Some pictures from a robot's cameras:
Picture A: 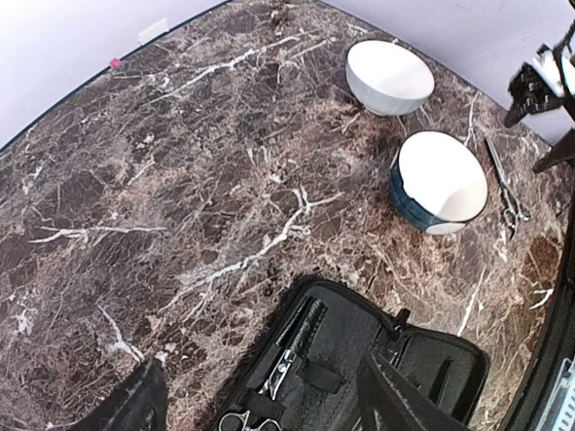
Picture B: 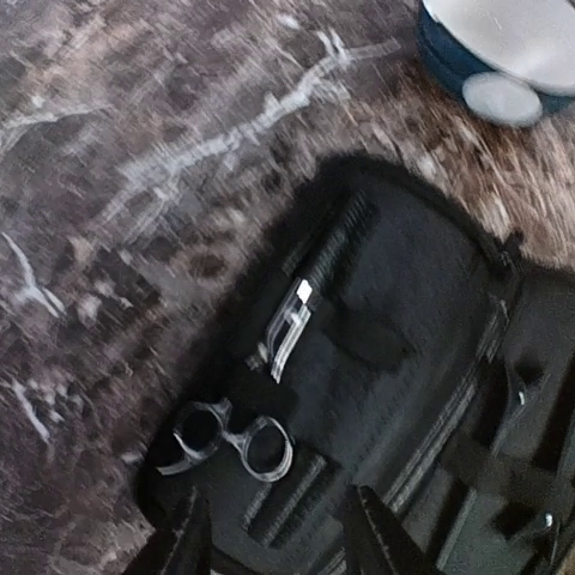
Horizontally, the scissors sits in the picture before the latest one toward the right.
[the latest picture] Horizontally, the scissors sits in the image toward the left.
